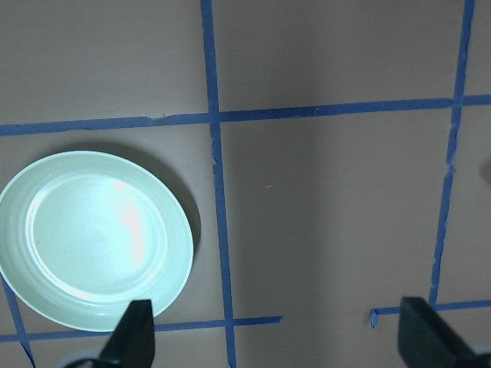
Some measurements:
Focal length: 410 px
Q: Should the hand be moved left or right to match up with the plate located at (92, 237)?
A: left
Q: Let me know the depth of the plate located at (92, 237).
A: 42.3 centimeters
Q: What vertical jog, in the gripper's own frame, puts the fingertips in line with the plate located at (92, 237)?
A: down by 4.4 centimeters
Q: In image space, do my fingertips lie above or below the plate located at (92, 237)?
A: below
